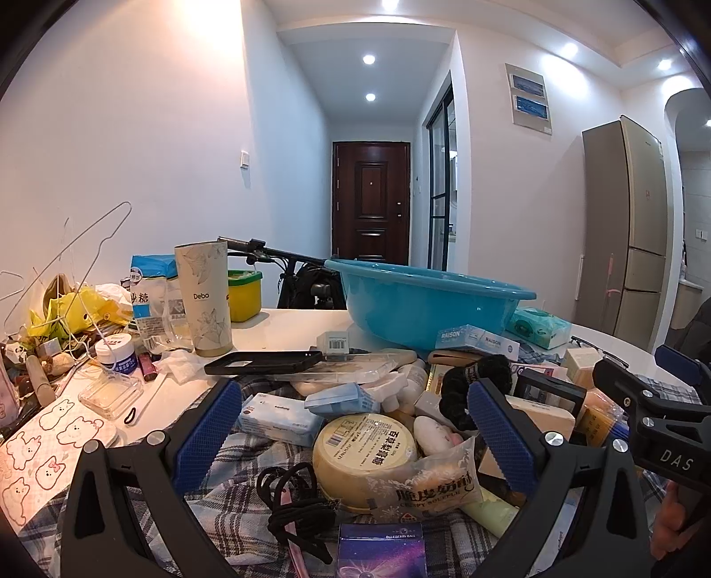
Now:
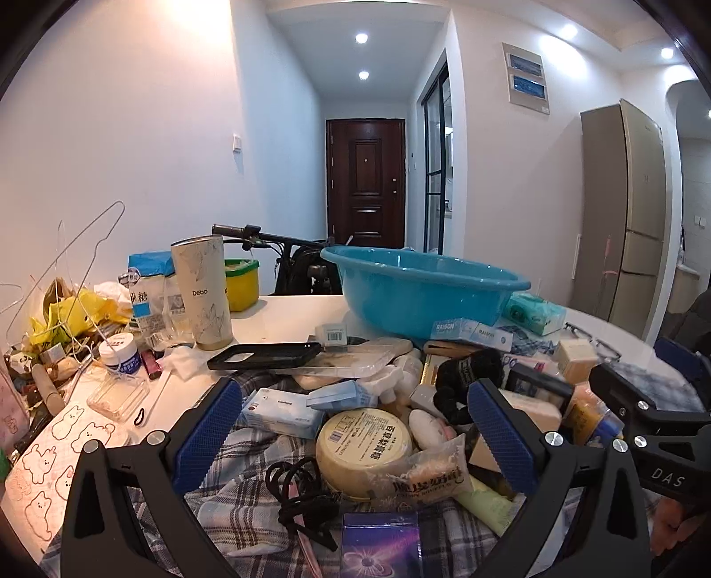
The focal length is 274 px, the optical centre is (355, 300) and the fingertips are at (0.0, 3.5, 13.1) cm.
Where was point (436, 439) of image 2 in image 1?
[442, 445]
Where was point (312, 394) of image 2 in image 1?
[311, 397]
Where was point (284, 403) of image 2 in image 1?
[281, 408]
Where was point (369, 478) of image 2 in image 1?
[370, 484]
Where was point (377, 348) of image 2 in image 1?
[381, 357]
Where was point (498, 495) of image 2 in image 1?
[509, 505]
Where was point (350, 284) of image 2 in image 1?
[354, 297]
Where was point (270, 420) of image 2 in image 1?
[266, 425]
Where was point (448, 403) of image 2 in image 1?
[455, 408]
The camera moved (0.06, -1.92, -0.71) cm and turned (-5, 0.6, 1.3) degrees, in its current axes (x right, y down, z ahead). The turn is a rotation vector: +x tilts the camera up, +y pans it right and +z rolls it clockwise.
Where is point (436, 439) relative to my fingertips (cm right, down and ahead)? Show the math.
In image 1: (442, 445)
Lens distortion: noticeable, but triangulation still works here
With the camera's turn undone = (442, 445) rotated by (5, -0.6, -1.3) degrees = (438, 413)
Shift in y = 413 - 439 = -26 px
Pixels from centre = 413 - 300 = 113 px
Depth = (focal length * move down - pixels from centre * move ahead) / shift = (274 * (-1.92) - 113 * (-0.71)) / (-26) = (-526.08 - (-80.23)) / (-26) = -445.85 / (-26) = 17.1 cm
Right of the camera ≈ 5.8 cm
Down from the camera ≈ 9.8 cm
Offset = (right, down, depth) - fingertips = (5.8, 9.8, 17.1) - (0.0, 3.5, 13.1) = (5.8, 6.3, 4.0) cm
Between the fingers? no
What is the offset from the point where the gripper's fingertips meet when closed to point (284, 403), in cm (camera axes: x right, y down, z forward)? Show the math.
In image 1: (281, 408)
Lens distortion: small
With the camera's turn undone = (281, 408) rotated by (5, -0.6, -1.3) degrees = (282, 383)
Shift in y = 383 - 403 = -20 px
Pixels from centre = 383 - 300 = 83 px
Depth = (focal length * move down - pixels from centre * move ahead) / shift = (274 * (-1.92) - 83 * (-0.71)) / (-20) = (-526.08 - (-58.93)) / (-20) = -467.15 / (-20) = 23.4 cm
Right of the camera ≈ -6.6 cm
Down from the camera ≈ 9.5 cm
Offset = (right, down, depth) - fingertips = (-6.6, 9.5, 23.4) - (0.0, 3.5, 13.1) = (-6.6, 6.0, 10.3) cm
Between the fingers? no
